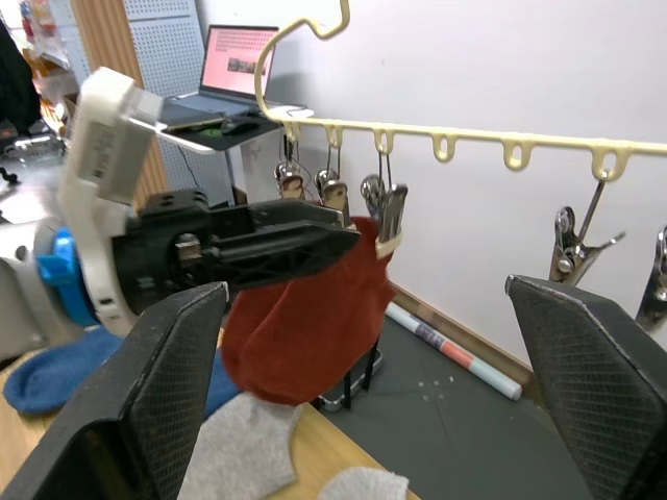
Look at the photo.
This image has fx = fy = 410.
Q: Camera-wise, the point at [313, 471] or the point at [109, 230], which is closer?
A: The point at [109, 230].
Q: Distance of the point at [59, 378] from the lens?
A: 394 millimeters.
Q: Guess how far the point at [315, 483] is from the lens.
A: 328 millimeters.
Q: When you look at this picture and think about how far things are from the camera, which would you say is nearer, the point at [95, 91] or the point at [247, 447]?
A: The point at [95, 91].
Q: How distant is the point at [313, 471] from the point at [230, 471]?
A: 67 millimeters.
Q: quick q: the point at [230, 471] under 400 millimeters from the cam? Reply YES or NO.
A: YES.
Q: Compute the norm of the vector from the point at [315, 483] to the point at [59, 378].
A: 269 millimeters.
